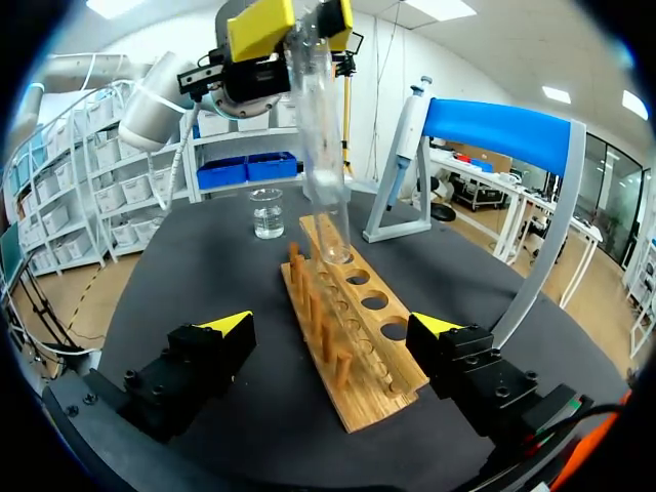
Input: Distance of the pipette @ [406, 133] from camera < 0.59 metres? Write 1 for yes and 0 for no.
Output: 1
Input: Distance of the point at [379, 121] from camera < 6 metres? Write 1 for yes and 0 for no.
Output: 1
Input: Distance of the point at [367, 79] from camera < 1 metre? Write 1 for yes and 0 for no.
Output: 0
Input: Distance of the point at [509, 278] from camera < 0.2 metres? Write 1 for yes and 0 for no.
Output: 0
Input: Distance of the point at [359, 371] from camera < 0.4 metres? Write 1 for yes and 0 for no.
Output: 1
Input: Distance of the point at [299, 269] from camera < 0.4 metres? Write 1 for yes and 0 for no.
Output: 1
